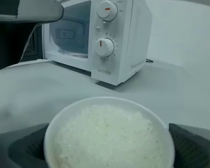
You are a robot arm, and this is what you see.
### nearer the camera? the microwave seen at (112, 37) or the point at (43, 38)
Use a full sentence.
Out of the microwave seen at (112, 37) and the point at (43, 38), closest to the camera is the microwave seen at (112, 37).

### More than 0.3 metres between the camera and the point at (193, 74)?
Yep.

### Quick check: how far is the microwave seen at (112, 37) from the point at (190, 4)? Use a full sentence.
The distance separating the microwave seen at (112, 37) and the point at (190, 4) is roughly 0.889 metres.

### What's the depth to the point at (52, 63)? Use a full sentence.
Measured from the camera, the point at (52, 63) is 0.445 metres away.

### Depth reading at the point at (88, 114)? Use a full sentence.
By my estimate, the point at (88, 114) is 0.102 metres from the camera.

### Can you measure the point at (193, 74) to the point at (163, 24)? Use a full sentence.
Taking depth into account, the point at (193, 74) and the point at (163, 24) are 0.494 metres apart.

